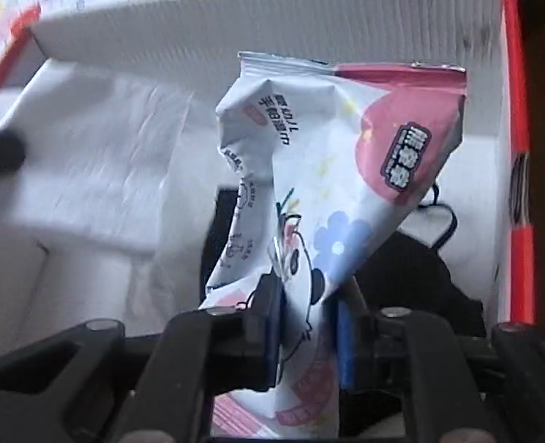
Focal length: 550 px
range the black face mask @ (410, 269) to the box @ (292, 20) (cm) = 13
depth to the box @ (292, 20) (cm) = 25
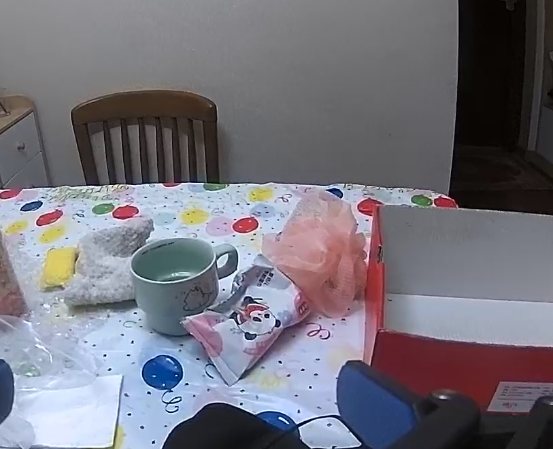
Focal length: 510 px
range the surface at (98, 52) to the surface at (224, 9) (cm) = 37
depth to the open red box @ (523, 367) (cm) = 32
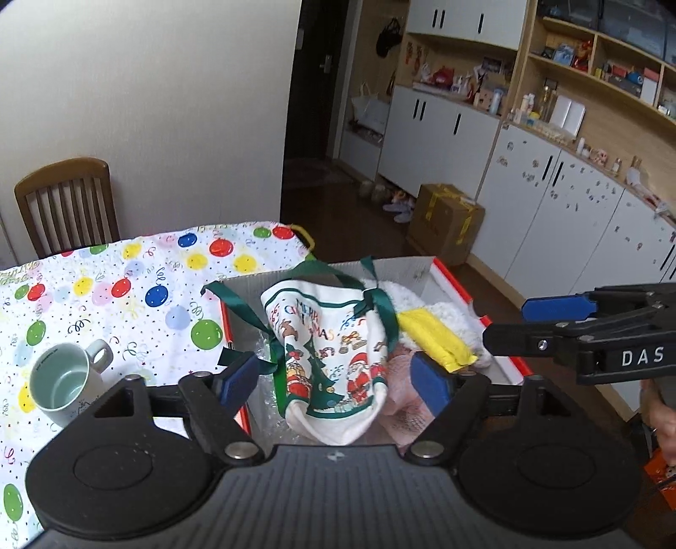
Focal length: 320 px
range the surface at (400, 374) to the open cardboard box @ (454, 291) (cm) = 16
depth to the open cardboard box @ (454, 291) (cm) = 36
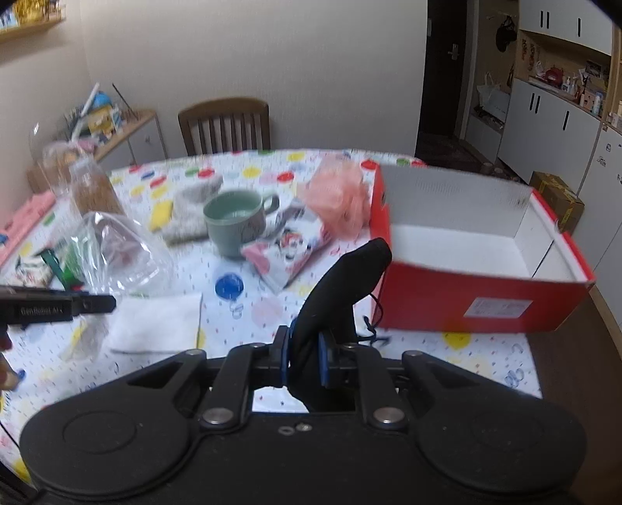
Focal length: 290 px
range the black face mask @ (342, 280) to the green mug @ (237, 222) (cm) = 24
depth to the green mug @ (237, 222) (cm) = 35
